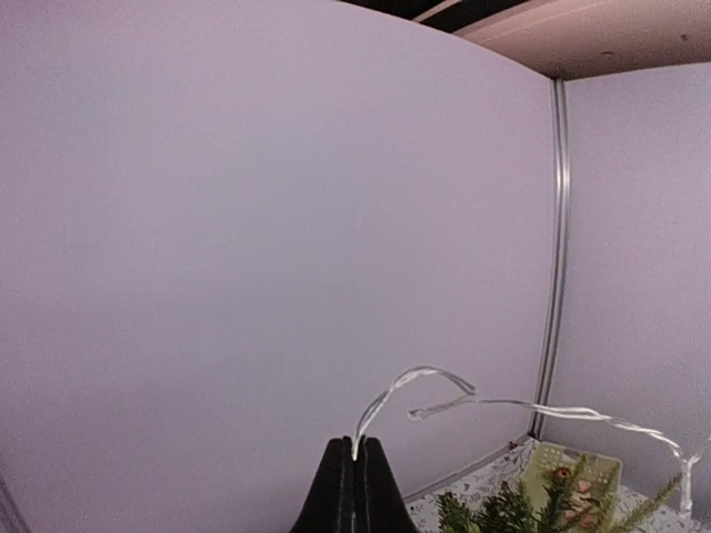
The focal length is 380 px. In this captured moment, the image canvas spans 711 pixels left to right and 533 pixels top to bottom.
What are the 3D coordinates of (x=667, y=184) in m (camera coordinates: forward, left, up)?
(0.588, -0.654, 0.159)

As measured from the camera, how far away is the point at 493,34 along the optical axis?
6.991ft

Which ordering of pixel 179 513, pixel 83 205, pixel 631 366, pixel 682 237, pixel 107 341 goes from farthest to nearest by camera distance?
pixel 631 366, pixel 682 237, pixel 179 513, pixel 107 341, pixel 83 205

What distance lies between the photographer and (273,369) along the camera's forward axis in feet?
1.779

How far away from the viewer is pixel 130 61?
0.382 metres

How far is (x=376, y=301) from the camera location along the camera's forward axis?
2.008ft

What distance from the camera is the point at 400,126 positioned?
1.928ft

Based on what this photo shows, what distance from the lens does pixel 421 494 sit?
0.713 m

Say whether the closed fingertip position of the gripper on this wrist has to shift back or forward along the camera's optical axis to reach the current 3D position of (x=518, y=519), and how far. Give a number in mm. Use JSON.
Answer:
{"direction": "forward", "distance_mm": 162}

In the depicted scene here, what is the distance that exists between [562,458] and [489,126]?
2.468 ft

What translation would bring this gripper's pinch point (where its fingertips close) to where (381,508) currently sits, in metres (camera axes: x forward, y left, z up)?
(-0.033, -0.005, 0.006)

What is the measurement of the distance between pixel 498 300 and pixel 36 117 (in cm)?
86.7

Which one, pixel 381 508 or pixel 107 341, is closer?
pixel 381 508

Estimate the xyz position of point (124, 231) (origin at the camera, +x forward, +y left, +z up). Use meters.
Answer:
(0.418, 0.286, 0.037)

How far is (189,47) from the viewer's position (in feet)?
1.362

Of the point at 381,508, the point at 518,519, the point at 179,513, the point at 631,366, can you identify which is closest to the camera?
the point at 381,508

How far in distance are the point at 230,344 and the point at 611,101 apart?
917mm

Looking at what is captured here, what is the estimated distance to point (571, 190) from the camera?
0.809 m

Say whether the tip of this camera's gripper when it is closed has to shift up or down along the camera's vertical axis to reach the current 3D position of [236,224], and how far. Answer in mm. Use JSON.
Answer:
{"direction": "up", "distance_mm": 100}

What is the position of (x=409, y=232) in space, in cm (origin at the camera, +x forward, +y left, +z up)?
(62.5, -9.5, 4.8)

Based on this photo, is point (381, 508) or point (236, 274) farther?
point (236, 274)

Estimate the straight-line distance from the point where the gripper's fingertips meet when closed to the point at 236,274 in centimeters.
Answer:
43.5

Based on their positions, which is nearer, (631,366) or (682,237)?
(682,237)

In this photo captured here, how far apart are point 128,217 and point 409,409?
0.580 metres

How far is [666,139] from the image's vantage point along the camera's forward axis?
1.882 ft

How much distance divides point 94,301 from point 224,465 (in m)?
0.322

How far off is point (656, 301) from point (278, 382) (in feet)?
2.551
